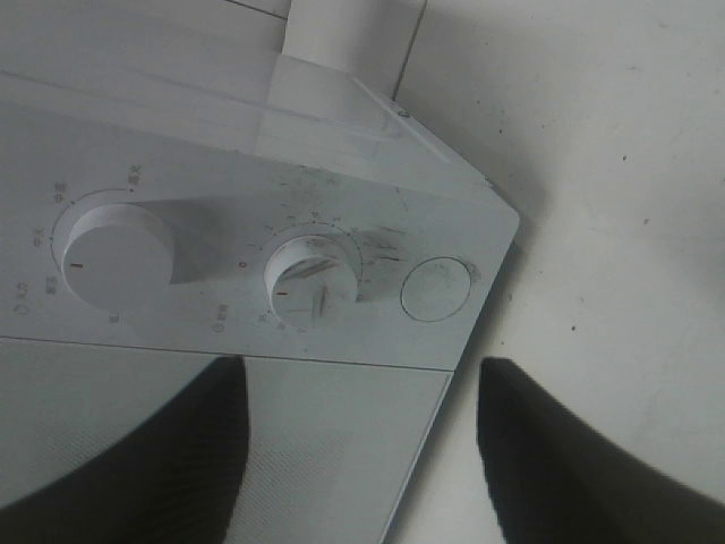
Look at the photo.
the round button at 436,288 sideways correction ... Right 3.8cm
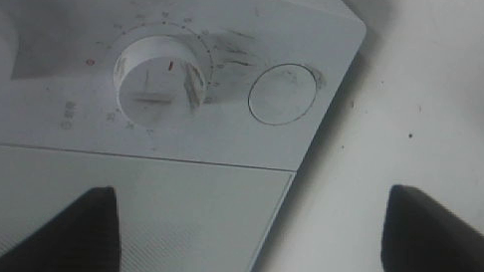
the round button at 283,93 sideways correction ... Right 1.9cm
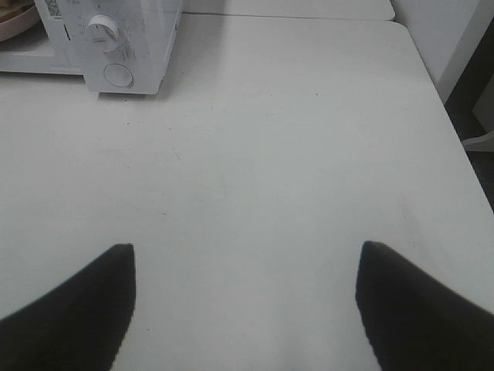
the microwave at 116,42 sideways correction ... Left 14.1cm
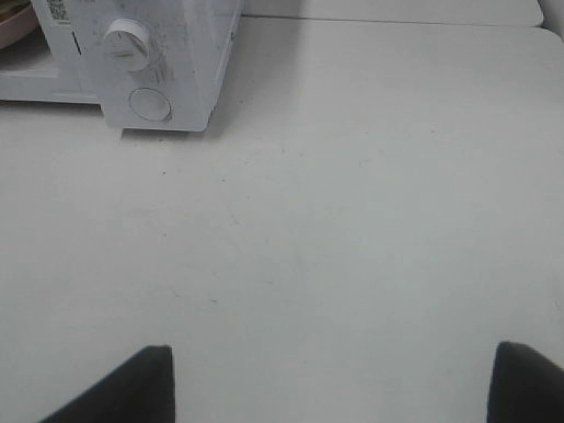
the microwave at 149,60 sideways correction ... Left 14.0cm
